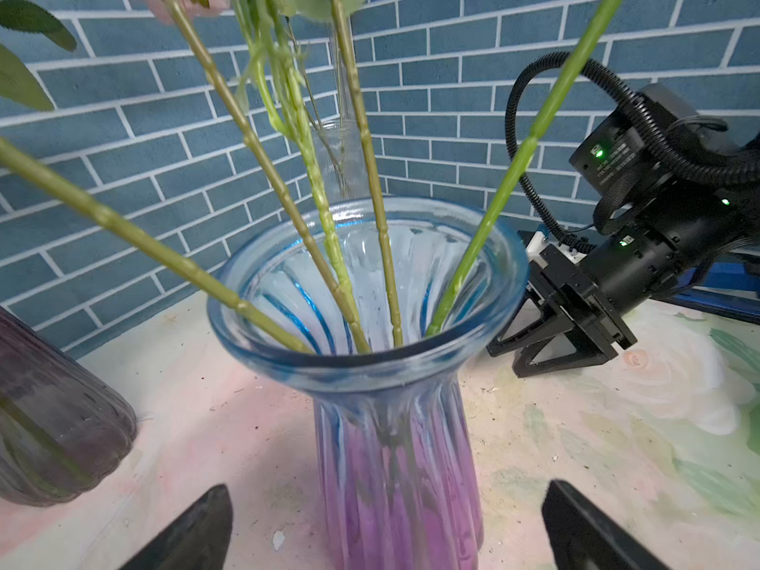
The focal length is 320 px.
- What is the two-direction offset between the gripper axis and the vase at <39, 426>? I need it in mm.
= 284 left, 110 down
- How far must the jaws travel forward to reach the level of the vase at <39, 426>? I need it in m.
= 0.127
